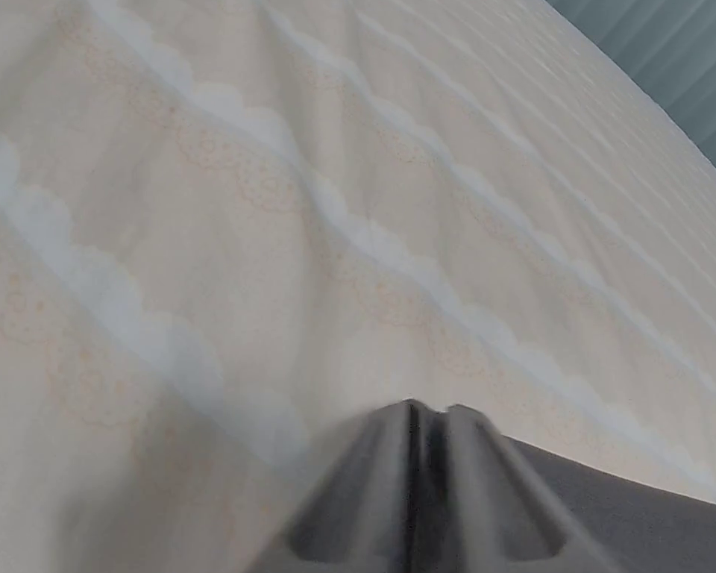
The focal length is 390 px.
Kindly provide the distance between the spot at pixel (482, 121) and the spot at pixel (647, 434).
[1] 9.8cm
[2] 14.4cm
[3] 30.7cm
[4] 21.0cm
4
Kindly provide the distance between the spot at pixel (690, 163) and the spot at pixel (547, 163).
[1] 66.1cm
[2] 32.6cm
1
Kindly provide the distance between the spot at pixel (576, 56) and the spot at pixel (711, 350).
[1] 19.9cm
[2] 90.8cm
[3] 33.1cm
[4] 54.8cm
4
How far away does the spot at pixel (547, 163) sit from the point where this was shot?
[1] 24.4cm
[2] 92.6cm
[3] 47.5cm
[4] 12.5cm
1
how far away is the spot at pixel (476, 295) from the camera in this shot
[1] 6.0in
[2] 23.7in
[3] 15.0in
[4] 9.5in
1
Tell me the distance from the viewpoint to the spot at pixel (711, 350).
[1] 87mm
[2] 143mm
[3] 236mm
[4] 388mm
3
